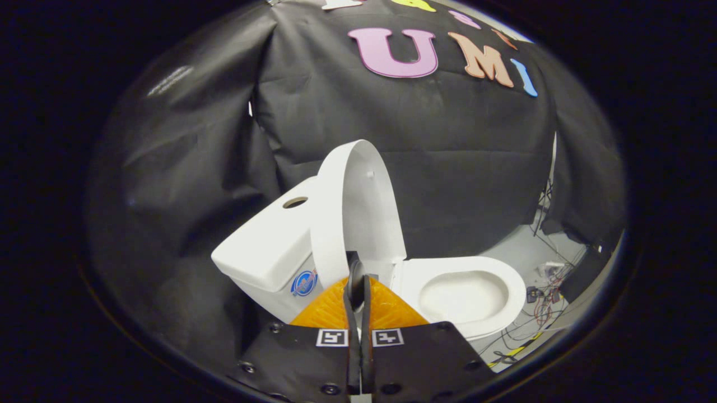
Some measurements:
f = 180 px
Query: how far is the blue sticker at column 304, row 282 from the point at column 485, row 178 in real life
Give it in cm. No need to be exact. Spell it out.
Result: Seventy-eight centimetres.
Query: how far the point at column 212, row 198 from the point at column 504, row 278
Give it in cm. No need to be exact. Spell it out.
Result: Seventy-one centimetres.
Query: distance the point at column 472, row 230 and the point at column 217, row 215
Give it in cm. No need to be exact. Spell it out.
Result: Ninety-eight centimetres.
Query: Any idea how far the point at column 238, row 189 is from the point at column 445, row 183? Give it in cm. No need to be exact. Spell it out.
Result: Sixty-eight centimetres.
Query: Estimate the camera's range to the point at column 472, row 230. Give it in cm. No need to be exact. Spell it out.
Result: Seventy-nine centimetres.
